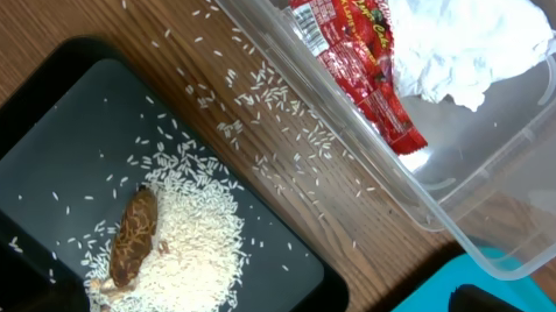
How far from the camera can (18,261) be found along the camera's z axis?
0.287 metres

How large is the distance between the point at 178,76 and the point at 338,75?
11.8cm

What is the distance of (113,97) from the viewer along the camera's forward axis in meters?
0.279

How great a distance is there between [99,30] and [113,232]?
0.499 ft

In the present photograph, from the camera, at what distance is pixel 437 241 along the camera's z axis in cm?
32.4

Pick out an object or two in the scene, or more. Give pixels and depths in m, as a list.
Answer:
- red wrapper (364, 49): 0.253 m
- crumpled white napkin (456, 25): 0.240 m

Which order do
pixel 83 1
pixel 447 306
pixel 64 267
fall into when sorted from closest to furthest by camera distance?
pixel 83 1, pixel 64 267, pixel 447 306

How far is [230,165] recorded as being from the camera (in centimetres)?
29.6

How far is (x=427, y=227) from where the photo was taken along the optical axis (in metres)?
0.319

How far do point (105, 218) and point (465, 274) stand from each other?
305mm

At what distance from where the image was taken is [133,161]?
286 mm

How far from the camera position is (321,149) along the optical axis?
30.2 centimetres

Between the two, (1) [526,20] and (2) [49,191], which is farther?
(2) [49,191]

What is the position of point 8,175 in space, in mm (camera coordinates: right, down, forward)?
(-203, 15, 279)

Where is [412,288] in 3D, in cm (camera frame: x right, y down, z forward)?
(11.7, 11.6, 32.8)

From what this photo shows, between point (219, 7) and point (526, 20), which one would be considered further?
point (219, 7)

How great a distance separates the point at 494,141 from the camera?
31.2 cm

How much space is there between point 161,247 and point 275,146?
12.0 cm
